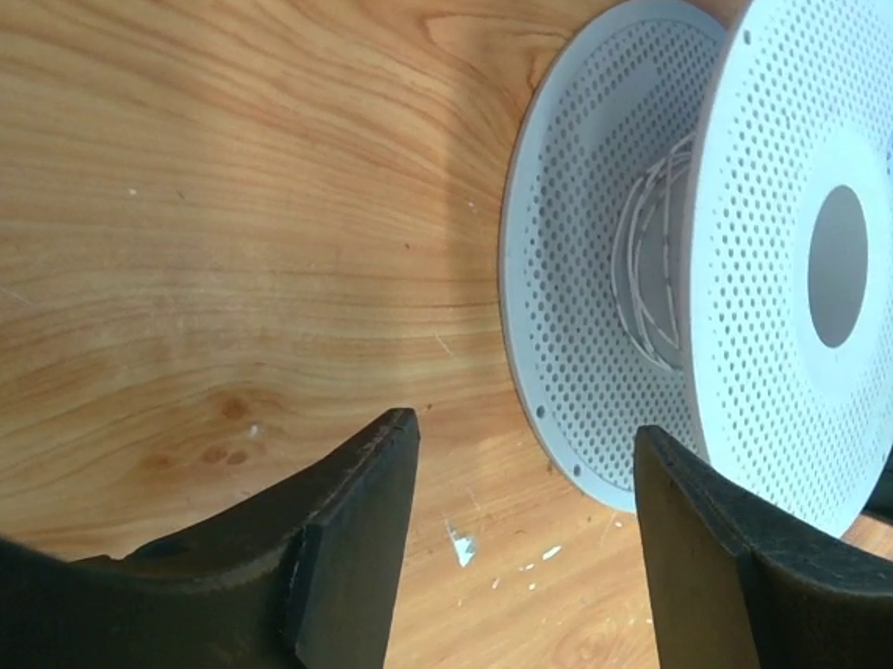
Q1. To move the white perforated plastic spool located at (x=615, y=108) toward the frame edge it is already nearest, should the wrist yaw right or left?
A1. left

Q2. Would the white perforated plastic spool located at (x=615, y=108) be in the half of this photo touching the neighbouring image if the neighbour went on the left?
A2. no

